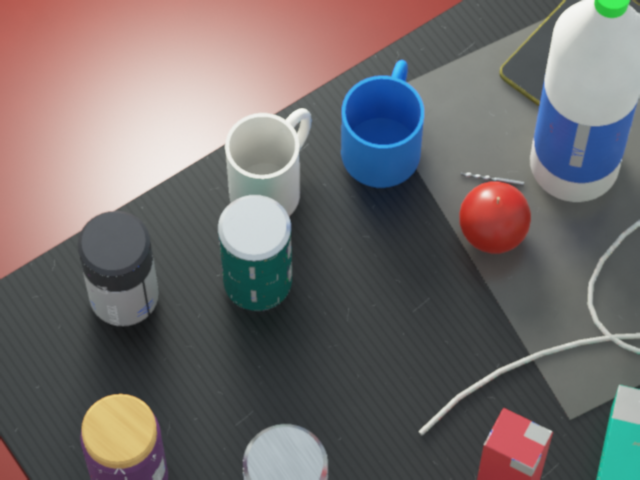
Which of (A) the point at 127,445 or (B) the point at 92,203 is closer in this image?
(A) the point at 127,445

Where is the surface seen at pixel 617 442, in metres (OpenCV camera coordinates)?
(0.268, 0.182, 1.971)

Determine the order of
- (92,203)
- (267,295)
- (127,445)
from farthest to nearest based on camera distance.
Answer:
(92,203) > (267,295) > (127,445)

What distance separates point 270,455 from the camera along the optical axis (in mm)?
1910

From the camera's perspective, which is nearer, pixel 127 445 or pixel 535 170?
pixel 127 445

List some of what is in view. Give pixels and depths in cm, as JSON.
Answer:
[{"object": "can", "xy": [256, 252], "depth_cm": 198.2}, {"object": "jar", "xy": [123, 441], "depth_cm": 189.1}]

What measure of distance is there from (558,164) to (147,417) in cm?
47.6

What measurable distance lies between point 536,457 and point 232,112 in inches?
52.29

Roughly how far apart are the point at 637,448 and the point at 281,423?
1.082ft

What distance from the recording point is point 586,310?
6.851ft

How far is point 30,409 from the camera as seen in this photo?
2046mm

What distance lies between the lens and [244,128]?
207.8cm

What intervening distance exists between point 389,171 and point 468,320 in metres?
0.16

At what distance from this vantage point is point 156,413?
2045 mm

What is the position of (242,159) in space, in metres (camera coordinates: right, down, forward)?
(-0.075, -0.078, 2.129)

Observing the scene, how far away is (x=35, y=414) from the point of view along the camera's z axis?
2044 millimetres

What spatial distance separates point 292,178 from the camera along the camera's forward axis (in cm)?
207.2

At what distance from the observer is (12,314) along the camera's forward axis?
208.8 centimetres
